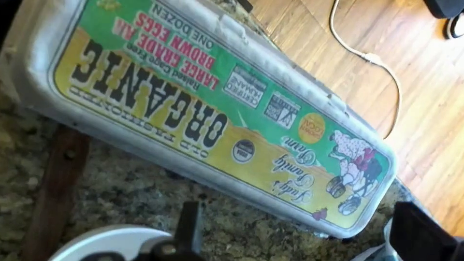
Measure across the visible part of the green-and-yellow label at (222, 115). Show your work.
Real size ≈ 6.8 cm
Edges: (201, 162), (248, 61)
Size in pixels = √((248 − 201)² + (162 − 61)²) = 111 px
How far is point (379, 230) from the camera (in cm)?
41.2
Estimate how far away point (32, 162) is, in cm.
24.1
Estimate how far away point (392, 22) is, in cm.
137.4
